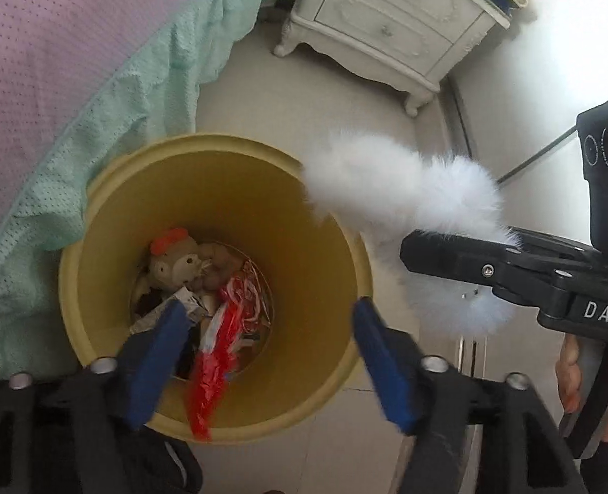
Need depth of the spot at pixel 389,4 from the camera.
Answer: 58.5 centimetres
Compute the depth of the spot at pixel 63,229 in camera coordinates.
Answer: 16.3 centimetres
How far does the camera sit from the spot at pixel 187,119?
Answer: 37.9 centimetres
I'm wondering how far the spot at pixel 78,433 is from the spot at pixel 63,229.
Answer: 17.4 centimetres
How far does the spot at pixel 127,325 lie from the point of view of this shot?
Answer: 39.1 centimetres
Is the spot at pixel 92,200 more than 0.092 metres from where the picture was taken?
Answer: Yes
